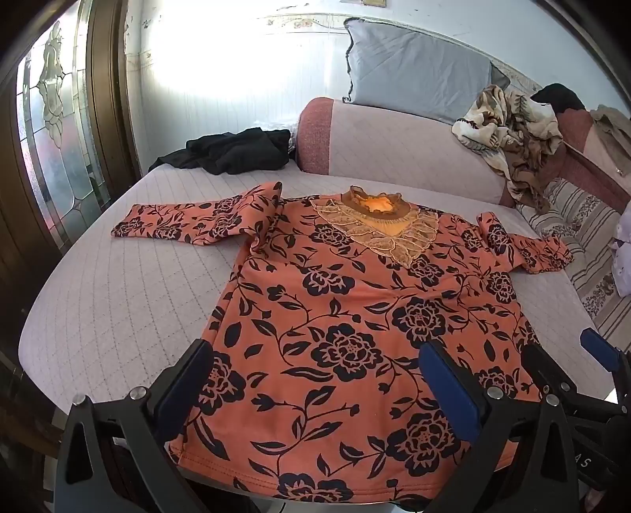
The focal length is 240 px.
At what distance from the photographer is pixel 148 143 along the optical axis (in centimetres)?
89.4

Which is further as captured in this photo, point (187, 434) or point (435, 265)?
point (435, 265)

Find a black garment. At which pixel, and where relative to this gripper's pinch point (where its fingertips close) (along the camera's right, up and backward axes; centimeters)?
[233, 152], offset (-21.9, 35.6, -44.4)

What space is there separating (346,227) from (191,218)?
30.6 centimetres

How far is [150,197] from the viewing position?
526 millimetres

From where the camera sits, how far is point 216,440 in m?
0.175

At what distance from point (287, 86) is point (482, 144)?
2.446ft

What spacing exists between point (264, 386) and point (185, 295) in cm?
17.5

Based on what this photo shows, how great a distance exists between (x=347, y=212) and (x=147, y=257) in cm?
39.3

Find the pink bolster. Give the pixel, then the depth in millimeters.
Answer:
(394, 157), 641 millimeters

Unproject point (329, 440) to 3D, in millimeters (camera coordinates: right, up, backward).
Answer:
(14, -157, -186)

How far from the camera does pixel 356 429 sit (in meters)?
0.193

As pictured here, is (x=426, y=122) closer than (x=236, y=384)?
No

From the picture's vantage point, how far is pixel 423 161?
635 mm

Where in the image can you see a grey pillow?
[414, 71]

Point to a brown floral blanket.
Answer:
(512,133)

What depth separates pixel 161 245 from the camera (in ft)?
1.262

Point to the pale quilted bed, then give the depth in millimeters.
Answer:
(118, 299), 282 millimeters

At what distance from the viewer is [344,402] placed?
214mm

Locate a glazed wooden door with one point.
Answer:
(51, 130)

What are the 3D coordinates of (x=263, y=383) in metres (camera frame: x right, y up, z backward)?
(-0.052, -0.114, -0.224)

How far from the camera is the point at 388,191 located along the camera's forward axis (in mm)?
619

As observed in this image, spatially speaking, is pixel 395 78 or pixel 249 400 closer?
pixel 249 400
